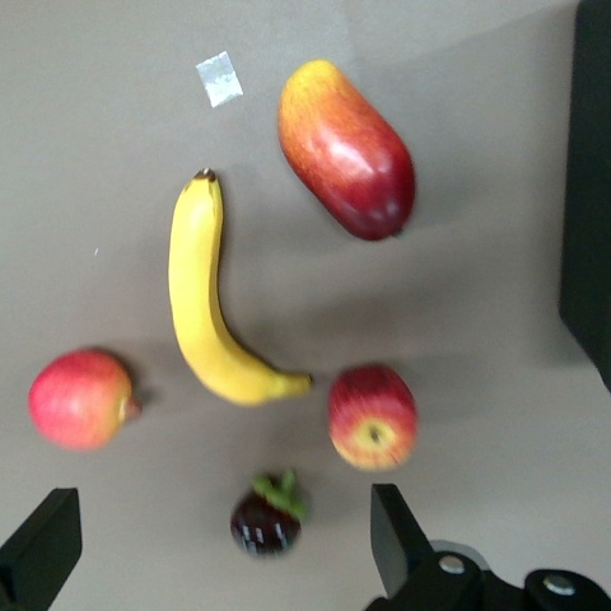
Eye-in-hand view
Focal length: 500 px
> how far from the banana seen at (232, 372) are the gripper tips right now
Approx. 21.7 centimeters
